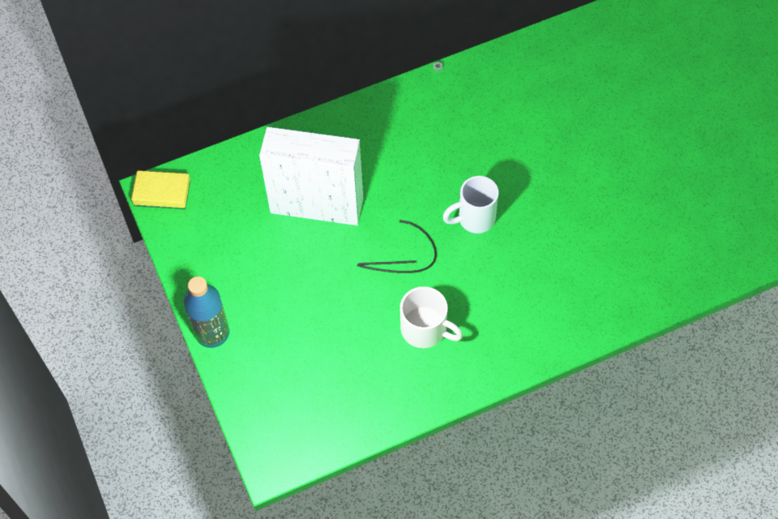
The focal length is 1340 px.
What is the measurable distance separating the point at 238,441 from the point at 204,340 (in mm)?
188

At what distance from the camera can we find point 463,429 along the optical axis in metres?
3.13

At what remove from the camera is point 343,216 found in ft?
7.99

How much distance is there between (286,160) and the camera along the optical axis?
2295 mm

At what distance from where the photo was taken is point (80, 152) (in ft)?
11.52

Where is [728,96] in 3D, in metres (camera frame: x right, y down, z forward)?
(0.655, -0.313, 2.576)

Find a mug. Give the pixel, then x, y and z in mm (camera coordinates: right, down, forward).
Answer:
(476, 205), at (161, -99, 2467)

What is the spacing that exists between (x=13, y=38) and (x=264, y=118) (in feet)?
3.11

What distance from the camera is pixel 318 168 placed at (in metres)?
2.30

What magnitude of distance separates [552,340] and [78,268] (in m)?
1.47

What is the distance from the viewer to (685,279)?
2393mm

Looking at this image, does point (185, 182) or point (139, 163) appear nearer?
point (185, 182)

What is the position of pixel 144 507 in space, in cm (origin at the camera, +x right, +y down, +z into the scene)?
(-55.8, 56.6, 305.6)

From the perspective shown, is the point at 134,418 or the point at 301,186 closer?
the point at 301,186

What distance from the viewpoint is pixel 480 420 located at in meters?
3.14

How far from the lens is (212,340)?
91.34 inches

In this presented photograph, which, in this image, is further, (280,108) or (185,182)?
(280,108)

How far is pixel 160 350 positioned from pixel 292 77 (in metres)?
0.74
